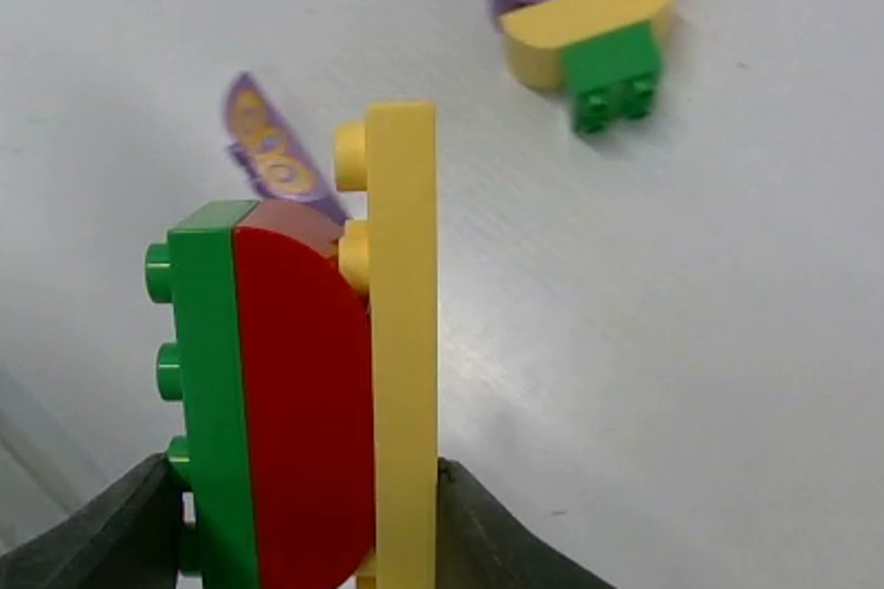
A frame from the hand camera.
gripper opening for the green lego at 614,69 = 0.031 m.
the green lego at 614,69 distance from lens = 0.298 m.
